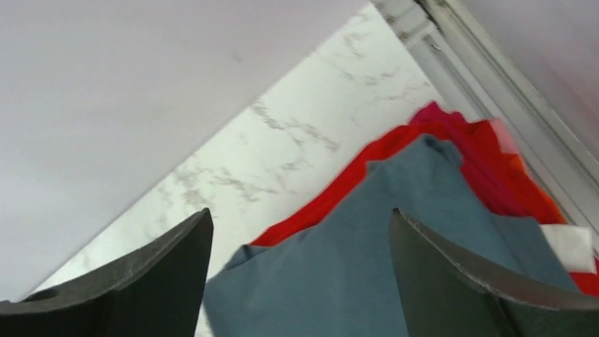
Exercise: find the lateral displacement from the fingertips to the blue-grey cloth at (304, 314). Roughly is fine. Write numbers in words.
Right: two millimetres
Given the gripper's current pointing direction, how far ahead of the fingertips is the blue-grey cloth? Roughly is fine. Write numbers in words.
Twenty-four millimetres
